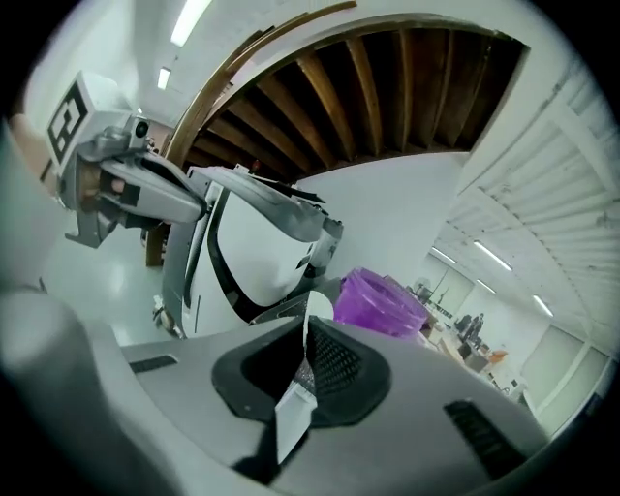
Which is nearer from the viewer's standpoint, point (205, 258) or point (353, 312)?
point (353, 312)

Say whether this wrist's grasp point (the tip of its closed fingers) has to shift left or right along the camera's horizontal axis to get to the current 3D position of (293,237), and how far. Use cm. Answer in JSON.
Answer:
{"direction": "left", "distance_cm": 4.8}

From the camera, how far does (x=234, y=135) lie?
101.7cm

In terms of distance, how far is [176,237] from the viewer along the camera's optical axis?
52.6 cm

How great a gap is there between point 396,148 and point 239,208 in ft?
5.46

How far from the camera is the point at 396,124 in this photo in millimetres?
933

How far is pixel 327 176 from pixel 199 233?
155.3 cm

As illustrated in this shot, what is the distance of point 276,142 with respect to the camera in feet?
3.83

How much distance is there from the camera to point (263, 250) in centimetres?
46.0

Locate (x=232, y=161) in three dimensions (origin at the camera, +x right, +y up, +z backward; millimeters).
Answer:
(-813, 886, -1332)

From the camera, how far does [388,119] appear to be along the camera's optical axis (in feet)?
3.05

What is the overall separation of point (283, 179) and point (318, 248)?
1210 mm

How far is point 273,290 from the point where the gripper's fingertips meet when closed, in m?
0.45

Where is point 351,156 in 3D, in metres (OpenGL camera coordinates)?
(0.451, 0.957, -1.420)

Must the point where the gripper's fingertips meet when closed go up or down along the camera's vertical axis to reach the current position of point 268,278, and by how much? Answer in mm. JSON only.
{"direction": "down", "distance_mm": 65}

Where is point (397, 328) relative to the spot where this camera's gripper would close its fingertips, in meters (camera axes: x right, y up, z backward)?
(0.139, -0.074, -0.076)

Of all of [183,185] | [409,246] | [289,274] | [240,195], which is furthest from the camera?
[409,246]

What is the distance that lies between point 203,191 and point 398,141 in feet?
5.40

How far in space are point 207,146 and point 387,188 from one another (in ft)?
6.02

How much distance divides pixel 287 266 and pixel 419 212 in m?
1.57

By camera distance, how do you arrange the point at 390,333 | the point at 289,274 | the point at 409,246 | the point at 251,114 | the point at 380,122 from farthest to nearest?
the point at 409,246 > the point at 380,122 > the point at 251,114 > the point at 289,274 > the point at 390,333

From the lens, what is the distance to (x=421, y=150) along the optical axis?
3.814 feet

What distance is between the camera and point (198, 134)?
2.724ft

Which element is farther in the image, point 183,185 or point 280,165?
point 280,165

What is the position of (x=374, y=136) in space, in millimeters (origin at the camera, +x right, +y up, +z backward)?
(580, 970, -1071)

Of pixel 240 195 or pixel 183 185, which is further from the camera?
pixel 240 195

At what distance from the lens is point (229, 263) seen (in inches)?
18.16
